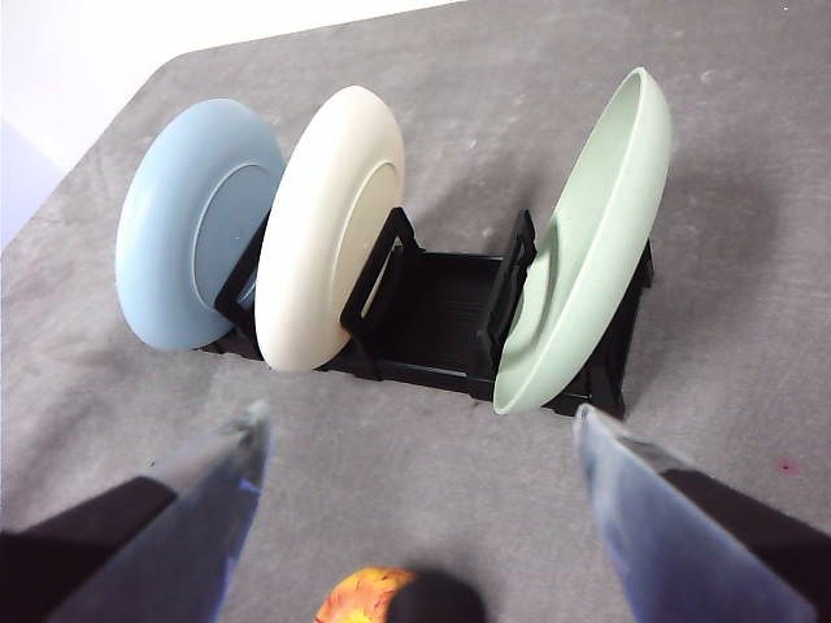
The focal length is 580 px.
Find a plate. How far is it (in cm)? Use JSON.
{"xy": [581, 271], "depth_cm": 24.1}
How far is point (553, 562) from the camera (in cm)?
33.3
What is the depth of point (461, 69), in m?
0.653
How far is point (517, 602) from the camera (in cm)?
32.8
